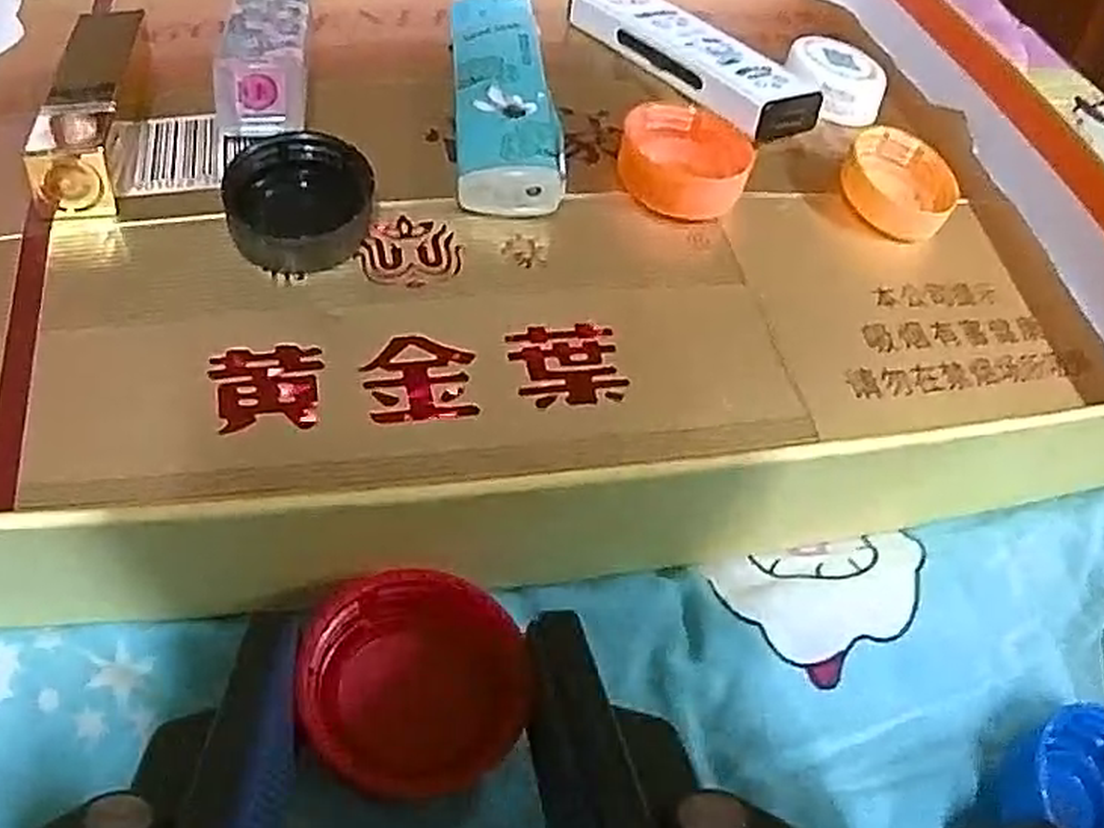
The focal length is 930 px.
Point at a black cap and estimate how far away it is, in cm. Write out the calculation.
Location: (298, 197)
Edges: (223, 218), (375, 189)
Size in the image = √((375 − 223)² + (218 − 189)²) = 155 px
Physical size ≈ 3.0 cm
Distance = focal length × physical size ÷ size in the image = 930 × 3.0 ÷ 155 = 18.0 cm
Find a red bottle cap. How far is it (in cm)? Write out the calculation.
Location: (416, 688)
Edges: (413, 568), (413, 803)
Size in the image = 803 − 568 = 235 px
Physical size ≈ 3.1 cm
Distance = focal length × physical size ÷ size in the image = 930 × 3.1 ÷ 235 = 12.3 cm
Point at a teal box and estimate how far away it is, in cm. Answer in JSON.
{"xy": [502, 98], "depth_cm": 19.9}
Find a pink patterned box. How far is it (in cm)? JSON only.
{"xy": [265, 46], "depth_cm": 19.2}
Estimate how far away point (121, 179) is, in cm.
19.4
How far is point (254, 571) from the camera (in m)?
0.125
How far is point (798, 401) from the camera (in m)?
0.170
